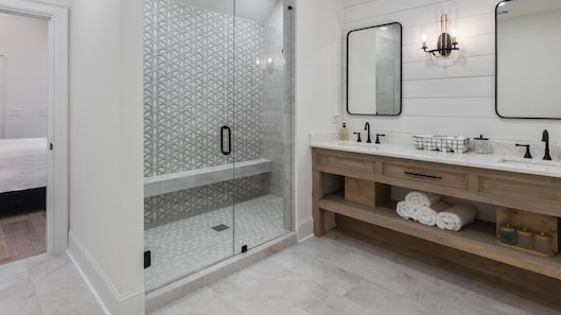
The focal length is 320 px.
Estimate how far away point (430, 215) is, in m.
2.498
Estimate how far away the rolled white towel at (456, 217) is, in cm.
239.3
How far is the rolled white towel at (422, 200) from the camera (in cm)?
257.4
